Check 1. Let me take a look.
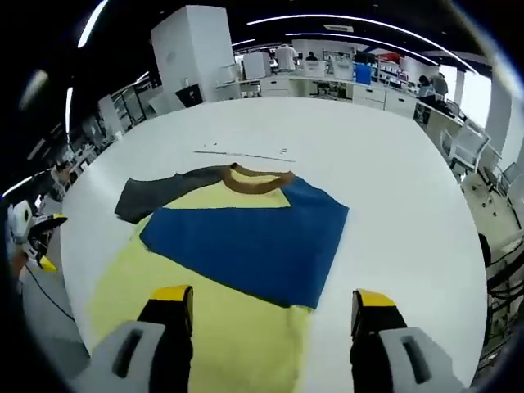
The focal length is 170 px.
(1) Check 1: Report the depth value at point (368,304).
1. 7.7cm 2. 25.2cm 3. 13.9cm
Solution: 1
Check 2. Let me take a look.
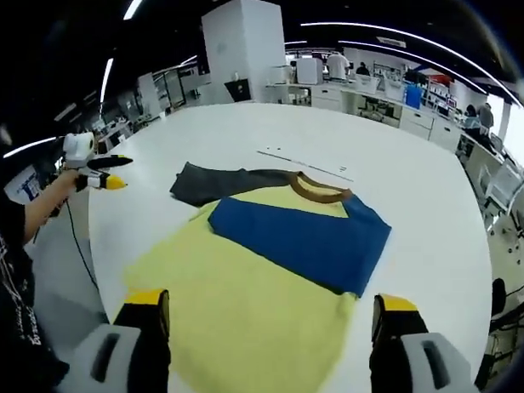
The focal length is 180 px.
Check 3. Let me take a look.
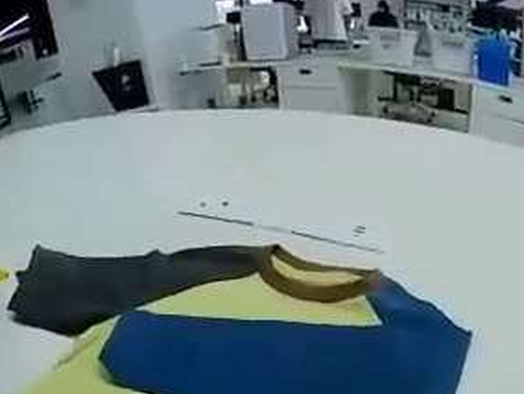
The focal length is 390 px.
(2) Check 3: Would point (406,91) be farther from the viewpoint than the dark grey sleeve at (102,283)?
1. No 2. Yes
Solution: 2
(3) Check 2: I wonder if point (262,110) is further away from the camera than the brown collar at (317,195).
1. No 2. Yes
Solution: 2
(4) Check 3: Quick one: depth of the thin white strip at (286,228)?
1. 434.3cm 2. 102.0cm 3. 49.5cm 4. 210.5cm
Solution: 3
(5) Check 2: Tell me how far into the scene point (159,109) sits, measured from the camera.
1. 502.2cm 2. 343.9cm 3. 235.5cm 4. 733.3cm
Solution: 1
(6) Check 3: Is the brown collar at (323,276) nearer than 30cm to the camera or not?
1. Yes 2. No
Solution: 2
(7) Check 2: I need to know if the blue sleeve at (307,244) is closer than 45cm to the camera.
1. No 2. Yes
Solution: 2
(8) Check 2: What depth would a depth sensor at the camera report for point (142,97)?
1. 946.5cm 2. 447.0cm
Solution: 2
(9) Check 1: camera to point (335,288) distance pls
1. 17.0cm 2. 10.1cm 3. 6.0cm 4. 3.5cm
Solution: 1
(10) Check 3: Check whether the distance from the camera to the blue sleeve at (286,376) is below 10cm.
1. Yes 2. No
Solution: 2
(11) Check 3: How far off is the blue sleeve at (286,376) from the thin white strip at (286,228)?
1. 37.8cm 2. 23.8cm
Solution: 2
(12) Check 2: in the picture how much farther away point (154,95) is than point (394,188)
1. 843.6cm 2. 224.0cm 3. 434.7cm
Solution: 3
